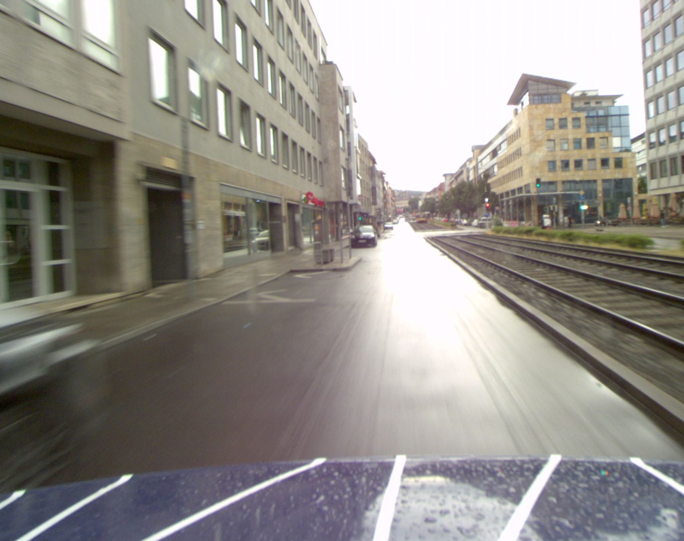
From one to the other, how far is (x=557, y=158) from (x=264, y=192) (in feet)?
200

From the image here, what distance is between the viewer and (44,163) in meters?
9.80

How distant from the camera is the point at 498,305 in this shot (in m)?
8.74

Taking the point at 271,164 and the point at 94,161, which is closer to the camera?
the point at 94,161

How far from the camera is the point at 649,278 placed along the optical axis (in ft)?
33.4

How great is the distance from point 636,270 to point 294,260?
13.3 m

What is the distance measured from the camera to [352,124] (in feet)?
171

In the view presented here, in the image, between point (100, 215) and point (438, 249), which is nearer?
point (100, 215)

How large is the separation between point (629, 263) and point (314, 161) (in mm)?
22487

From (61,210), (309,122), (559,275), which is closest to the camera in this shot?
(61,210)

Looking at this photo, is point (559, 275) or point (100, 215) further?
point (559, 275)

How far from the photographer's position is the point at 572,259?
599 inches

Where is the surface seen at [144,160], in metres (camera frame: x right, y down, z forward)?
(-4.63, -2.70, 11.57)

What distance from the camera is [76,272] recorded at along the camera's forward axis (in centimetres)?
1049

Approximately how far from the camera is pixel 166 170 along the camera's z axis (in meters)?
12.5

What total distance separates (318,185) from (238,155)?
15.5 meters

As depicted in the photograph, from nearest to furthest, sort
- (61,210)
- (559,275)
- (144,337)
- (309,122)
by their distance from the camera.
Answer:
(144,337) → (61,210) → (559,275) → (309,122)

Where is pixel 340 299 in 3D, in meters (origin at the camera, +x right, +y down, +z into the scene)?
(0.06, 0.62, 10.40)

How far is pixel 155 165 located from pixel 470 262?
1091 cm

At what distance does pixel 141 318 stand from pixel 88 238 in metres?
2.60

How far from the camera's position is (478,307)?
28.5 ft

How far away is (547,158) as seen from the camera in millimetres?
66767

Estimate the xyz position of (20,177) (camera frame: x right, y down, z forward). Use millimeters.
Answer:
(-6590, -2002, 10435)
